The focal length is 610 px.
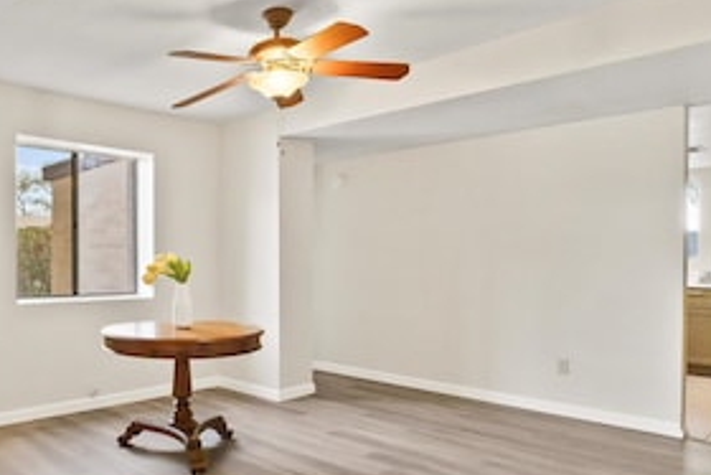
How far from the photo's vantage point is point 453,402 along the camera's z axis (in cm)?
545

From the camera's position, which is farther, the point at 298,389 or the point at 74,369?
the point at 298,389

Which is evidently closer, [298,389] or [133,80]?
[133,80]

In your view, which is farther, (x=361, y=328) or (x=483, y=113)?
(x=361, y=328)

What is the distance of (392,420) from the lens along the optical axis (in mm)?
4715

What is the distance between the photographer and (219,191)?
546cm

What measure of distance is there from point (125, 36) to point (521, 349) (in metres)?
3.92

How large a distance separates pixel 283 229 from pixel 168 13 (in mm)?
2428

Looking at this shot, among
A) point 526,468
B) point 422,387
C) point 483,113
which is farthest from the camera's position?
point 422,387

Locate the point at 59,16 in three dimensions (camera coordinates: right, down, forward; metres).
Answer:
(-1.51, -1.14, 2.85)

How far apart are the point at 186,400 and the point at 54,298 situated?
4.63 ft

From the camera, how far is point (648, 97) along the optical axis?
459 centimetres

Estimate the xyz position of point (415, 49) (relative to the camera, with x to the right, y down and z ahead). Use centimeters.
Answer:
(29, -112, 394)

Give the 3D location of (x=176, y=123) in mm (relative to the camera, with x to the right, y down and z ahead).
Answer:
(-1556, -985, 5052)

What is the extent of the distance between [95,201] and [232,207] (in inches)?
48.0

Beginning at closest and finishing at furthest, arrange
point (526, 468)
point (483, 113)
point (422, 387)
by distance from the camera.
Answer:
1. point (526, 468)
2. point (483, 113)
3. point (422, 387)

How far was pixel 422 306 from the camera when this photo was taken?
5.94 meters

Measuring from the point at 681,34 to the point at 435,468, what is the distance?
99.2 inches

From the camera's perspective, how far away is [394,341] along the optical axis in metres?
6.09

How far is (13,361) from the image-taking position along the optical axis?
12.6 ft

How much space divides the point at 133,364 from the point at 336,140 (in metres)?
2.60

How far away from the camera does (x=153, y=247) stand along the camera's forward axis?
15.9 ft

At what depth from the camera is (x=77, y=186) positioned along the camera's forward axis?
458cm
